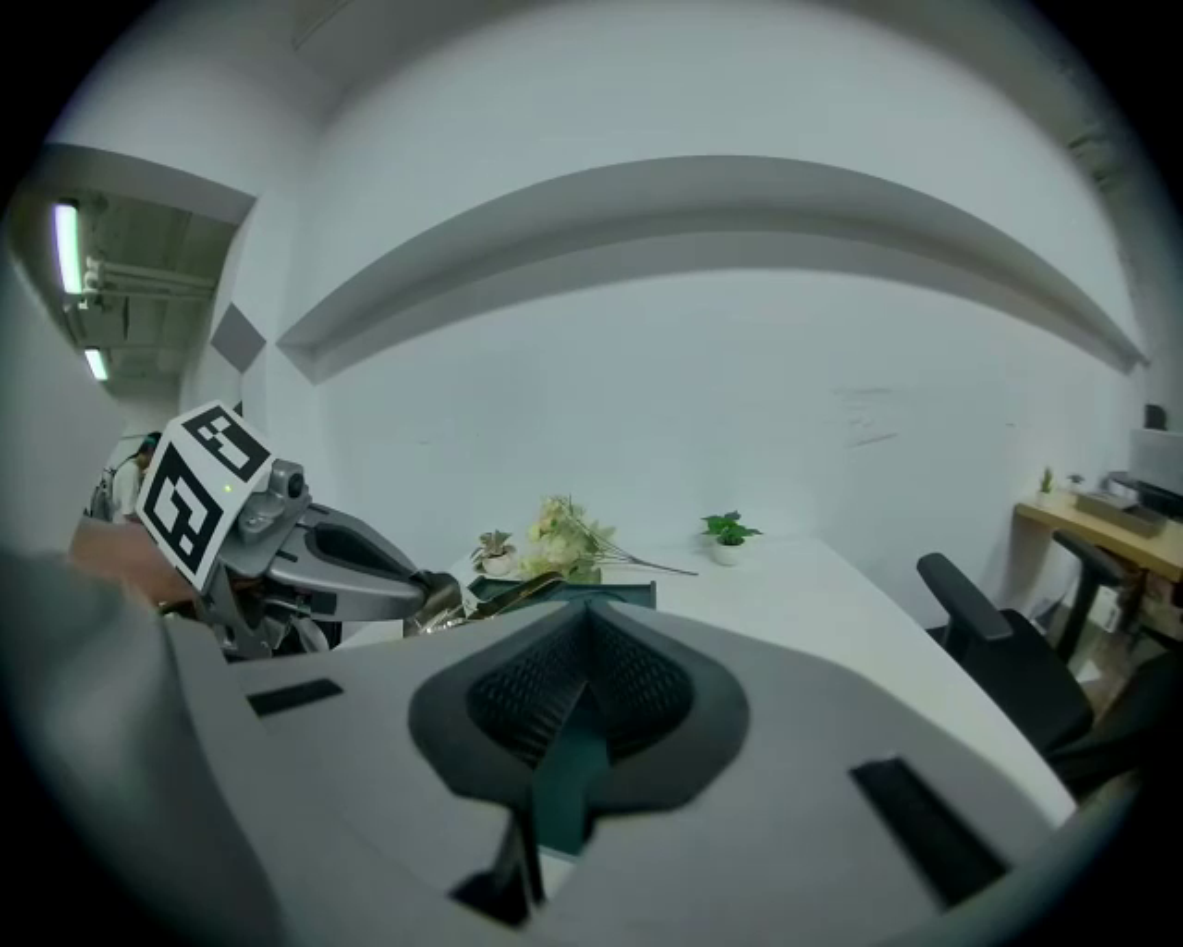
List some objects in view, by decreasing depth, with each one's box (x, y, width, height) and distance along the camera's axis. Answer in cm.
1. small succulent plant: [471, 531, 45, 39], 51.4 cm
2. green potted plant: [471, 531, 45, 46], 50.6 cm
3. white artificial flower: [543, 535, 24, 27], 47.2 cm
4. green potted plant: [704, 512, 58, 54], 45.6 cm

